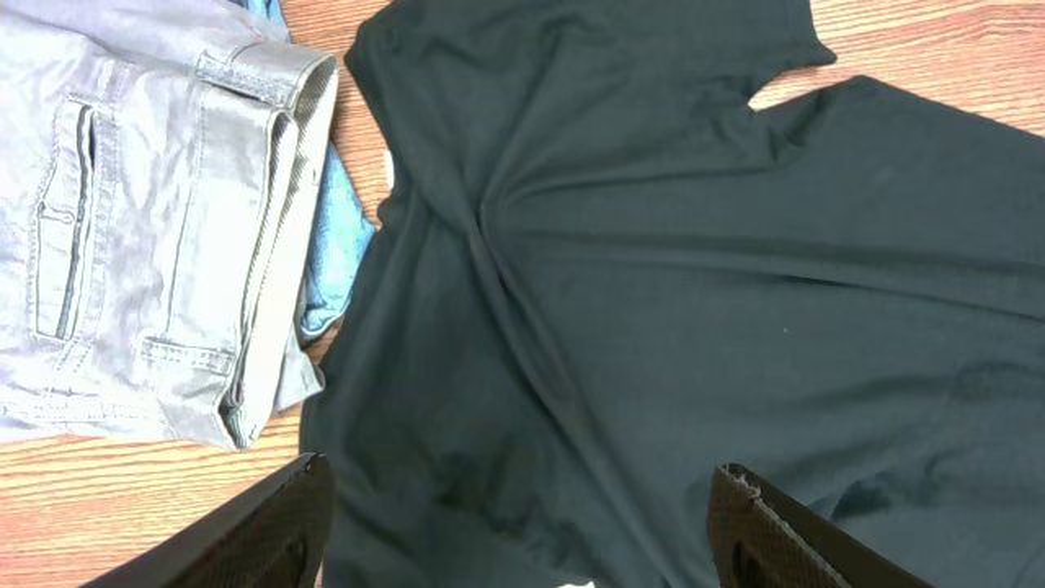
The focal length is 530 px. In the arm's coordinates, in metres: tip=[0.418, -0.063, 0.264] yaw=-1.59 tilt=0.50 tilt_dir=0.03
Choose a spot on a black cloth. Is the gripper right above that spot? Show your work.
Black cloth: pixel (688, 283)
Where the gripper would land: (531, 361)
Offset right in the picture ≈ 0.107 m
Offset up in the picture ≈ 0.055 m
Picture right, in the arm's axes = (cos(yaw), sin(yaw)) = (cos(-1.59), sin(-1.59)) = (-0.019, -1.000)
Picture up, in the arm's axes = (-sin(yaw), cos(yaw)) = (1.000, -0.019)
Move = offset right · picture right + offset up · picture up = 0.107 · (-0.019, -1.000) + 0.055 · (1.000, -0.019) = (0.053, -0.108) m
Target = tip + move = (0.418, -0.063) + (0.053, -0.108) = (0.471, -0.171) m
Length of the move = √(0.053² + (-0.108)²) = 0.120 m
Lined up (within 0.02 m)? 0.120 ≥ 0.02, so no
